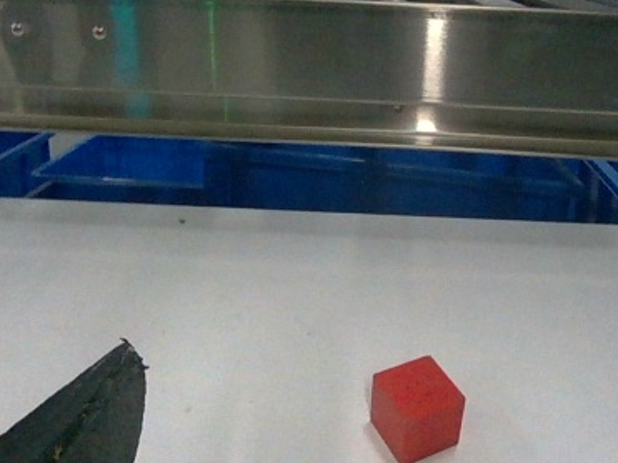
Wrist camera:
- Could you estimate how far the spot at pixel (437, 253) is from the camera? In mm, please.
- about 506 mm
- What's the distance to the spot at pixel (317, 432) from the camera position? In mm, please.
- about 360 mm
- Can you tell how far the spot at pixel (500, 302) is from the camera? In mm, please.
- about 457 mm
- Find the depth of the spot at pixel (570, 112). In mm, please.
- about 452 mm
